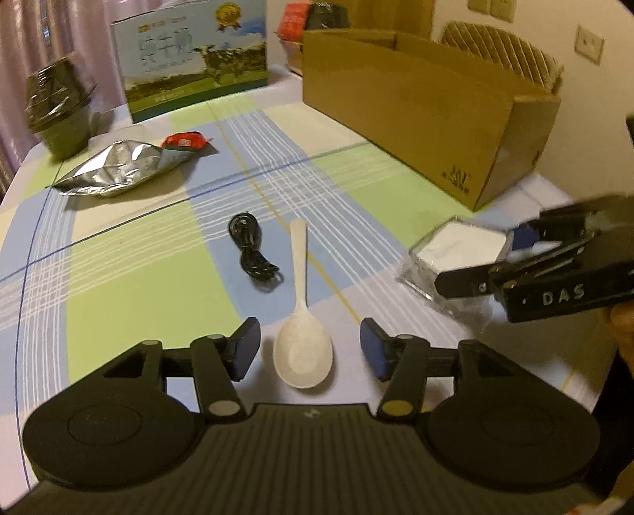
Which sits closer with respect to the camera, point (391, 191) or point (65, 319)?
point (65, 319)

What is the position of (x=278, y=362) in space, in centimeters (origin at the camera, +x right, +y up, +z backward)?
(-1.9, -6.4, -16.2)

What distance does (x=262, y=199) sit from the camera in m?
0.284

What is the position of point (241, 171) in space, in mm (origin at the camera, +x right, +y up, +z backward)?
(-79, 90, -317)

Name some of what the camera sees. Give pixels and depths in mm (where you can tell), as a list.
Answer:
- box (459, 249): 191 mm
- foil bag (115, 170): 273 mm
- red packet (184, 141): 313 mm
- cream spoon (304, 352)
- coiled black cable (251, 253)

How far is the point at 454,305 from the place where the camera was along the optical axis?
0.642ft

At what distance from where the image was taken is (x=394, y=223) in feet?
0.861

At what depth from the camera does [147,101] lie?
0.412 metres

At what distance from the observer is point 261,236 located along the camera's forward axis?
0.819 ft

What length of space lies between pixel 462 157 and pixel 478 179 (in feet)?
0.088

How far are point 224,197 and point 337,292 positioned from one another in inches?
6.13

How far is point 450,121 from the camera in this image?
0.245 m

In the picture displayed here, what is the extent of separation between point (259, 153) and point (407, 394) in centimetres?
32.9

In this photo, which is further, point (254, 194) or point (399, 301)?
point (254, 194)

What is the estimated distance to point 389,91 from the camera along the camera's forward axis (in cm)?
29.2

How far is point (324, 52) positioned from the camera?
13.52 inches

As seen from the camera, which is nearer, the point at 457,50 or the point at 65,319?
the point at 65,319

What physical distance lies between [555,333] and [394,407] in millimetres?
222
